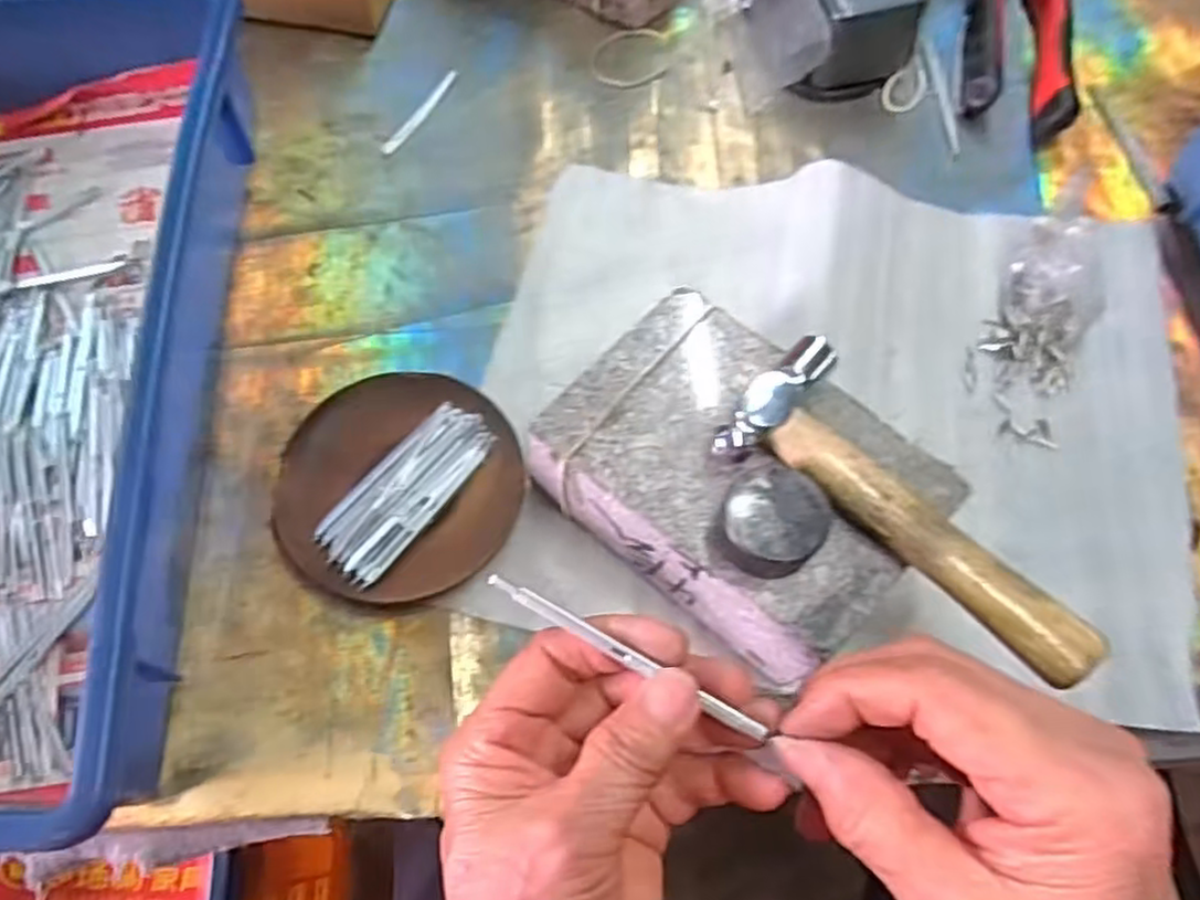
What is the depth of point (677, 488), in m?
0.304
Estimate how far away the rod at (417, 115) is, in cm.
46.6
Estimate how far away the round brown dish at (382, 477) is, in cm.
37.3
